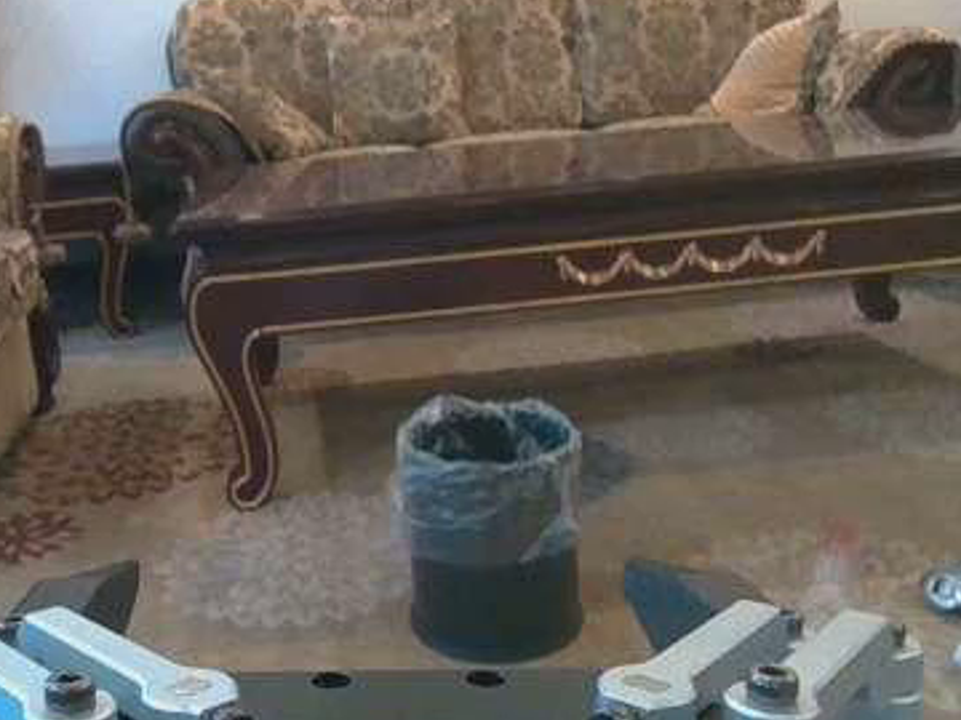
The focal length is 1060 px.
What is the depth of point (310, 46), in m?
3.297
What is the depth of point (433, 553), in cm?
129.3
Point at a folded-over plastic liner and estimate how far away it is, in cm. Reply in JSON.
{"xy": [489, 470], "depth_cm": 123.2}
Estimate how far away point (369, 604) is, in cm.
146.7
